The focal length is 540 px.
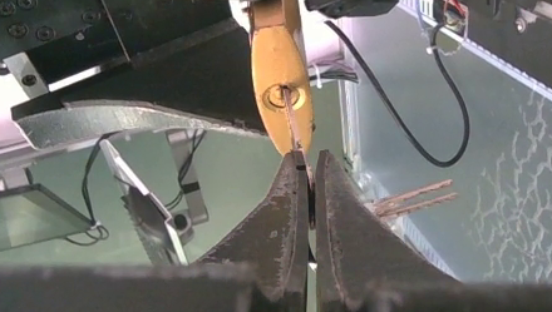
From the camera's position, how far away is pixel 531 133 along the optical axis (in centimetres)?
47.8

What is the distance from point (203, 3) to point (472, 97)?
15.72 inches

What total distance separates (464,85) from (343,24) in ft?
1.110

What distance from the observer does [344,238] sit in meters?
0.088

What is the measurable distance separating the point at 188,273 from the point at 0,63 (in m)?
0.225

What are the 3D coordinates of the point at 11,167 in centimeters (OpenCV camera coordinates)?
(-38.8, 1.4, 83.5)

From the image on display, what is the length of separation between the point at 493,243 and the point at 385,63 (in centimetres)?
28.1

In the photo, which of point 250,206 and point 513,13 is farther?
point 250,206

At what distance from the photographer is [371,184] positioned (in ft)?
3.120

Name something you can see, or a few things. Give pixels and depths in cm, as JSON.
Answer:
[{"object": "key", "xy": [292, 125], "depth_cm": 16.8}]

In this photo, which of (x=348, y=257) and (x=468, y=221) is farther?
(x=468, y=221)

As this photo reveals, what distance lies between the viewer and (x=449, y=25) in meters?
0.542

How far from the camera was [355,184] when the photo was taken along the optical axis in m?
1.045

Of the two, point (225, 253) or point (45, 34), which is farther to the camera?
point (45, 34)

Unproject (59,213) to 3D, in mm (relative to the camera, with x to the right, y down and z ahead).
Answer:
(-318, 83, 838)

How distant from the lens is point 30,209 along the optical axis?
79.5cm

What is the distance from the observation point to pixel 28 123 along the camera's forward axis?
0.224 m

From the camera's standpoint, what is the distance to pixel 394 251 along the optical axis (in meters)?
0.082
